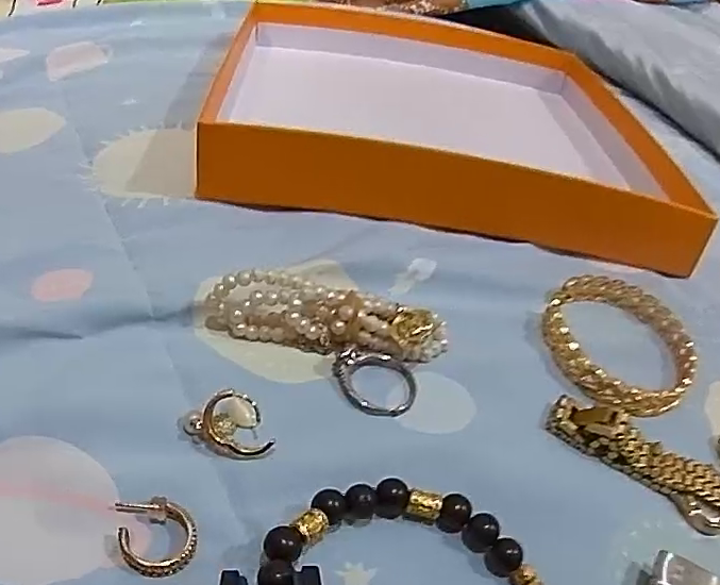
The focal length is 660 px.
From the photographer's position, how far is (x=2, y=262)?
0.193m

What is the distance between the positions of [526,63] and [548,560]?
0.345 meters

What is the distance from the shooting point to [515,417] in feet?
0.584

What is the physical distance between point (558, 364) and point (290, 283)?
3.39 inches

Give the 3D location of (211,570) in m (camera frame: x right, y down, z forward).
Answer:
(-0.031, 0.059, 0.127)

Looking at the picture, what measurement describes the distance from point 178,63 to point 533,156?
19.8 centimetres

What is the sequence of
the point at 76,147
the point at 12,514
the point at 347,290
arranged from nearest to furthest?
the point at 12,514 → the point at 347,290 → the point at 76,147

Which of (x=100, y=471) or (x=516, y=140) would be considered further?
(x=516, y=140)

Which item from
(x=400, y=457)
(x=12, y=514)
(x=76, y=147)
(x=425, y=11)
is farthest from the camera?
(x=425, y=11)

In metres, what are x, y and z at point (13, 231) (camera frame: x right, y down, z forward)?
(-0.120, -0.026, 0.207)

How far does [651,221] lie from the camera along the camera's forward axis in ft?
0.791

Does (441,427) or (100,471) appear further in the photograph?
(441,427)

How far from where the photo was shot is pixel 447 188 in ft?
0.771

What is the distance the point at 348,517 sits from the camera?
0.142 metres

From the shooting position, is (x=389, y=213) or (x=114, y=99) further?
(x=114, y=99)

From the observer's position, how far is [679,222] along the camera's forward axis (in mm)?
241

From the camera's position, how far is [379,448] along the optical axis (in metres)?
0.161

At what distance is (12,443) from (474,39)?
36.2 centimetres

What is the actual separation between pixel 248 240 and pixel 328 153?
0.042 m

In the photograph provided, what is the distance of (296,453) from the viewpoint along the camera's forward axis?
0.156 meters

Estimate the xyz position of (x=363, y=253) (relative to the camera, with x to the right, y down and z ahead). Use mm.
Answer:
(1, -13, 216)

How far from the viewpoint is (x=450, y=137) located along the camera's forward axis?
32.2 centimetres

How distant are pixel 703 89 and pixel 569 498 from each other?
0.391 meters
